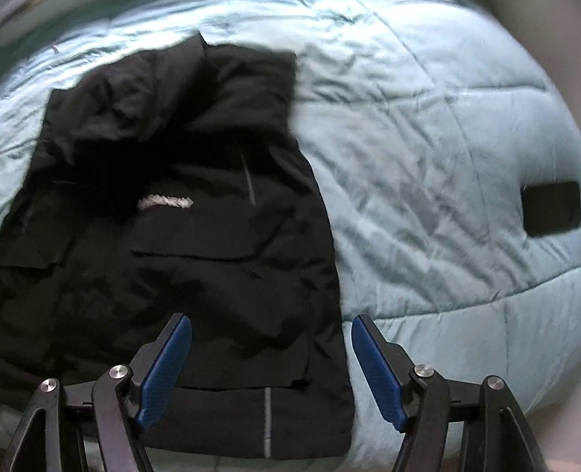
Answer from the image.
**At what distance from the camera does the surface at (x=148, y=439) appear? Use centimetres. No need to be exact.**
~16 centimetres

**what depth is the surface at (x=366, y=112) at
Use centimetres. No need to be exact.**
~39 centimetres

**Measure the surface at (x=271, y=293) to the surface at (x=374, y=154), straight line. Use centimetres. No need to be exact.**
~24 centimetres

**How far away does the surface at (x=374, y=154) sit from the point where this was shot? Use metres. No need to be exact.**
~0.36 metres

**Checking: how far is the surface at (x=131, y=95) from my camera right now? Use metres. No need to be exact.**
~0.28 metres

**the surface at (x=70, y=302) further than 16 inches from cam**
no

